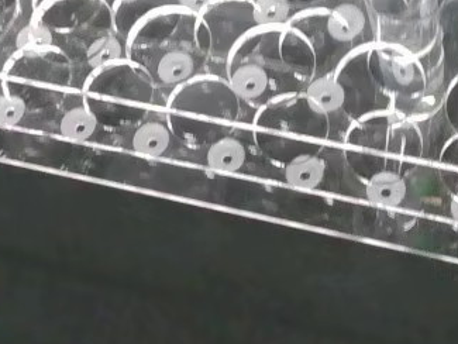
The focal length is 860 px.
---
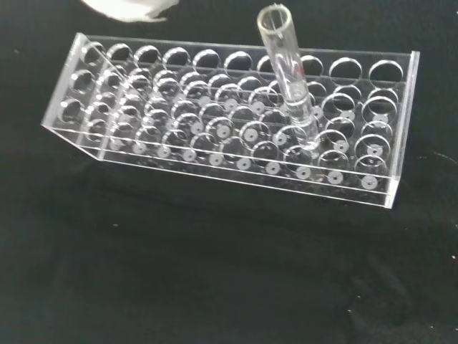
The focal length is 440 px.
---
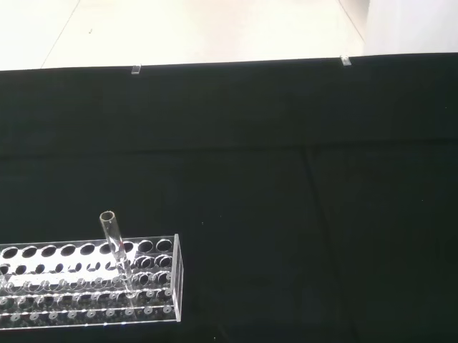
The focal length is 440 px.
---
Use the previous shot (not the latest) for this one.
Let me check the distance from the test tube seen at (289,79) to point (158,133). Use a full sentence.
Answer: Going straight from the test tube seen at (289,79) to point (158,133) covers 13.4 cm.
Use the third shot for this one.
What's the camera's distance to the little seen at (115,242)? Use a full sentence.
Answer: From the lens, the little seen at (115,242) is about 49.8 cm away.
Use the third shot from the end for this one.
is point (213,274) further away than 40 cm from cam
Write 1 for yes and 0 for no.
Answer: 0
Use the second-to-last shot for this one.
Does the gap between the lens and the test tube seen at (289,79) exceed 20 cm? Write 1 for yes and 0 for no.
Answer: 1
